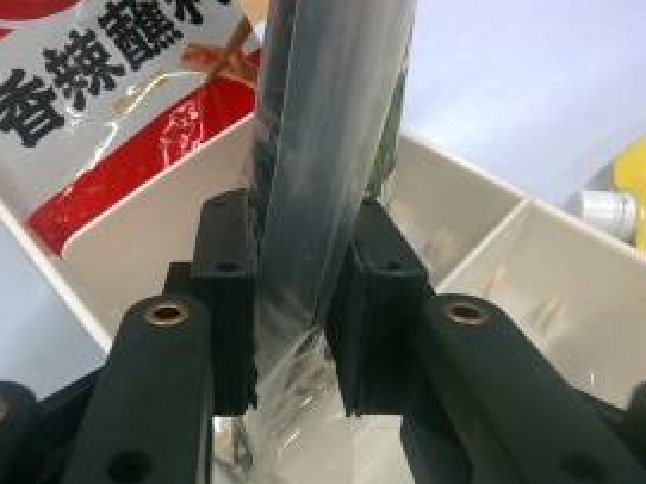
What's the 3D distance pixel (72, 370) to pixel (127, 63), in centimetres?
About 13 centimetres.
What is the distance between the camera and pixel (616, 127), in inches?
About 11 inches.
